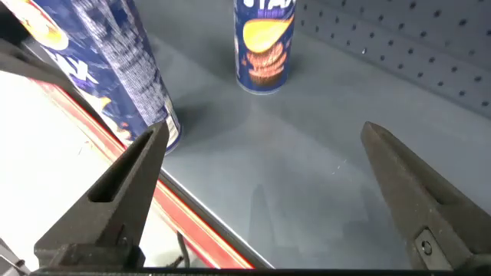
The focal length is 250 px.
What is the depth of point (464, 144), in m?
0.264
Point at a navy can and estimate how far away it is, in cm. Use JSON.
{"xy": [89, 33], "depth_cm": 13.0}
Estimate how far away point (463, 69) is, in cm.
26.9
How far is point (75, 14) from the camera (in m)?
0.120
